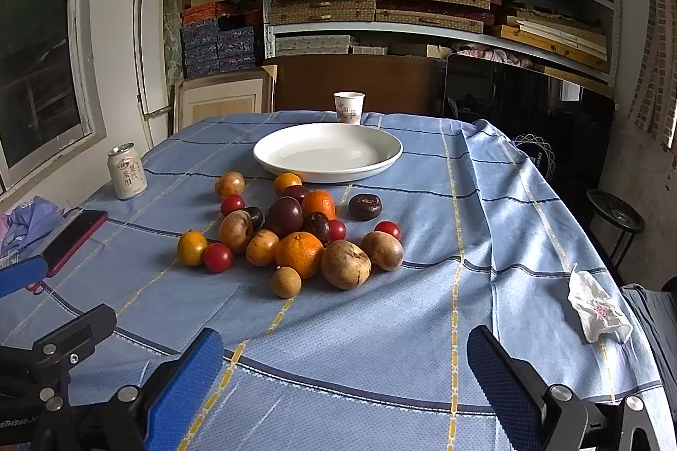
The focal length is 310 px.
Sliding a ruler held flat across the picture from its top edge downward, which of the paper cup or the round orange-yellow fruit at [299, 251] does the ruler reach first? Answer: the paper cup
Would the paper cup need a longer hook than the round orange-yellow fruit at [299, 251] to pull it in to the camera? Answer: yes
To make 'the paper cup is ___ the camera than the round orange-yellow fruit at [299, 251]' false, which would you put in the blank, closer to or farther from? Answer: closer to
